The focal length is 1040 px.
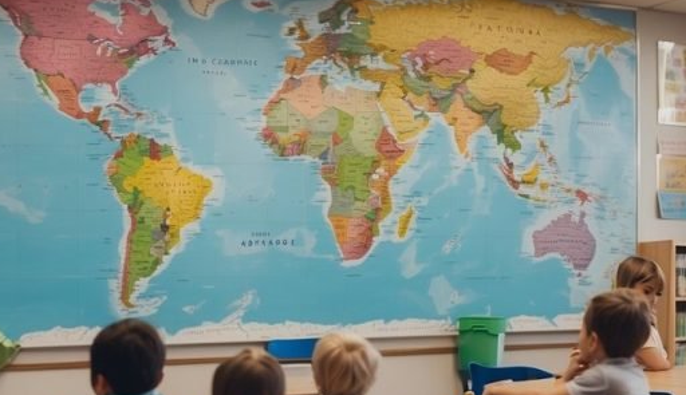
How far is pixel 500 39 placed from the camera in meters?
6.58

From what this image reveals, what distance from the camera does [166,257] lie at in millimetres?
5518

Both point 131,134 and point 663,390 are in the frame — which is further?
point 131,134

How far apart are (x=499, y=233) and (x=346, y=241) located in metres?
1.08

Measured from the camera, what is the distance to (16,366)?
5186 millimetres

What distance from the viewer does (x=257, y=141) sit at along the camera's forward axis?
5.78m

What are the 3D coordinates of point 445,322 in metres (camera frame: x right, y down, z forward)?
(0.62, 0.76, 6.30)

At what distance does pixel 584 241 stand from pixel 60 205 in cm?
339

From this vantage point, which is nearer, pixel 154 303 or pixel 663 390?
pixel 663 390

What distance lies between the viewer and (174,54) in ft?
18.4

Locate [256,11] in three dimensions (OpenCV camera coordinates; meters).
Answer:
(-0.49, -1.04, 5.85)

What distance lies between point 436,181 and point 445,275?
1.88ft

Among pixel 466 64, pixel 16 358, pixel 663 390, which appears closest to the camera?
pixel 663 390

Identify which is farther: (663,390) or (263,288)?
(263,288)

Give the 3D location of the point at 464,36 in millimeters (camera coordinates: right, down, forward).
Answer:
(747, -991, 6463)

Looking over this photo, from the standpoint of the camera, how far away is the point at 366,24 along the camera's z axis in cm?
615

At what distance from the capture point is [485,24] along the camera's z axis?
6.55 m

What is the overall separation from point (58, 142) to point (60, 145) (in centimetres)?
2

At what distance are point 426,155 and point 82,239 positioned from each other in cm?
213

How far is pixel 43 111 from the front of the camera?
5293 millimetres

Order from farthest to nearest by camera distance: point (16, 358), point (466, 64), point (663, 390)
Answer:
1. point (466, 64)
2. point (16, 358)
3. point (663, 390)

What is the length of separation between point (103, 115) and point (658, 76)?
3.89 meters

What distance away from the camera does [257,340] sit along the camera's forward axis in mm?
5701
